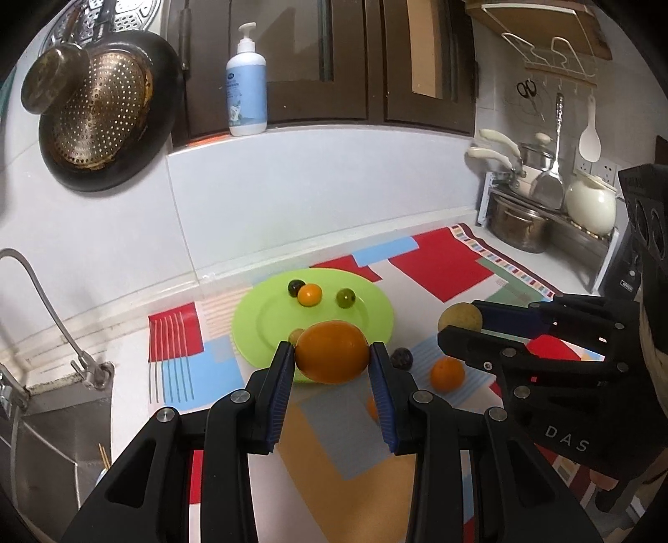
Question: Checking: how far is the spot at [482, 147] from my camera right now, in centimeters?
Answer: 51.9 centimeters

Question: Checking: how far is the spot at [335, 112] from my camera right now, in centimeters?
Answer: 40.0 centimeters

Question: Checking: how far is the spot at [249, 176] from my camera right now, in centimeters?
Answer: 33.5 centimeters

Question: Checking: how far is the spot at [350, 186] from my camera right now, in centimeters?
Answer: 42.5 centimeters

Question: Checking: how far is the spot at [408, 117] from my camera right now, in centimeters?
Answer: 46.7 centimeters

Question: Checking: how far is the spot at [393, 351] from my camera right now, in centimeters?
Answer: 30.9 centimeters

